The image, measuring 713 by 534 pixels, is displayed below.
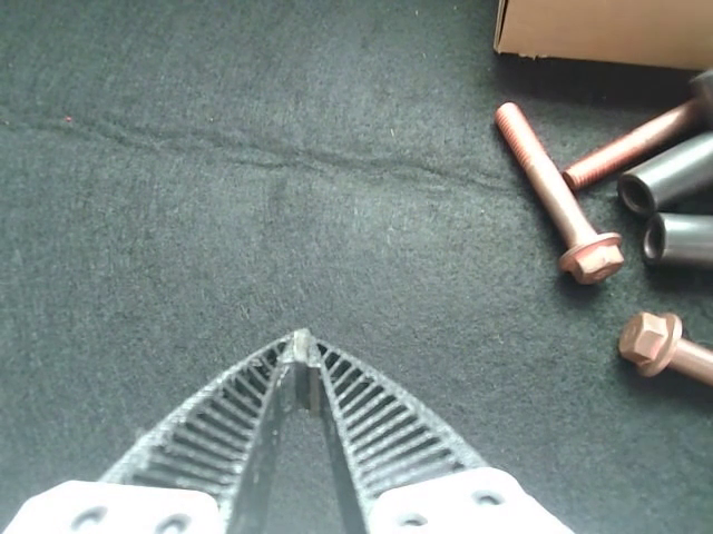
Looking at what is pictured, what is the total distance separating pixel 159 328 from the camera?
0.166m

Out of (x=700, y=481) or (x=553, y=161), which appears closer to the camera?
(x=700, y=481)

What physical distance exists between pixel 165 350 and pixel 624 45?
19.7cm

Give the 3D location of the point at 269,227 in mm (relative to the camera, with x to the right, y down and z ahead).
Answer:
(-30, -13, 177)

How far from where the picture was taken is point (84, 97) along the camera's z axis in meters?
0.205

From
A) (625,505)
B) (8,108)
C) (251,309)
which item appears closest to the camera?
(625,505)

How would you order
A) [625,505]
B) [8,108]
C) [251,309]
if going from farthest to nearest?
1. [8,108]
2. [251,309]
3. [625,505]

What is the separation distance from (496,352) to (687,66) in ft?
0.440

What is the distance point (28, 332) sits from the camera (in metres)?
0.169

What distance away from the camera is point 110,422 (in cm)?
15.6

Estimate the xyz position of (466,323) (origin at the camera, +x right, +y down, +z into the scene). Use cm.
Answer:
(3.5, 1.8, 15.9)

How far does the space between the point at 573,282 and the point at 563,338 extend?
19 mm

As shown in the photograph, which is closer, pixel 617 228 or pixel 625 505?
pixel 625 505

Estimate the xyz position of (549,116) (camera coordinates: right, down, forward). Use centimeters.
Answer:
(7.1, -5.5, 18.5)

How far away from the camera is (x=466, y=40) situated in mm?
201

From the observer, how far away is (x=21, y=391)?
162mm

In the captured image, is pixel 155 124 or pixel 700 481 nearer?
pixel 700 481

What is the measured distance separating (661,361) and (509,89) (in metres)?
0.110

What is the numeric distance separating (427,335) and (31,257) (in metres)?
0.142

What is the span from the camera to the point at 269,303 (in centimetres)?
16.6

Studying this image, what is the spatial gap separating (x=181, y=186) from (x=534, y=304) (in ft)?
0.428

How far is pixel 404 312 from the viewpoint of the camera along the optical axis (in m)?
0.162

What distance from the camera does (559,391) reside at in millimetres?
149
